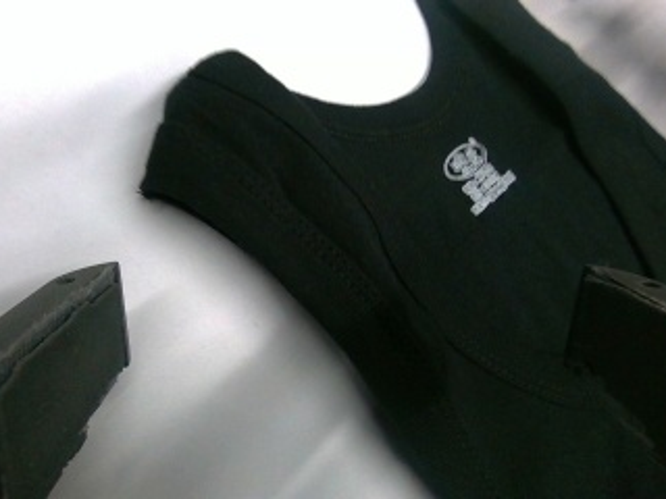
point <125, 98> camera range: 12.5 cm.
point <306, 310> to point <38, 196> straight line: 7.3 cm.
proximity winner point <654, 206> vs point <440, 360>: Point <440, 360>.
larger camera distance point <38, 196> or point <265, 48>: Point <265, 48>.
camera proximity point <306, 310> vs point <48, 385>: Point <48, 385>.
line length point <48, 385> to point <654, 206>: 23.2 cm.
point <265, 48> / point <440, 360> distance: 11.6 cm.
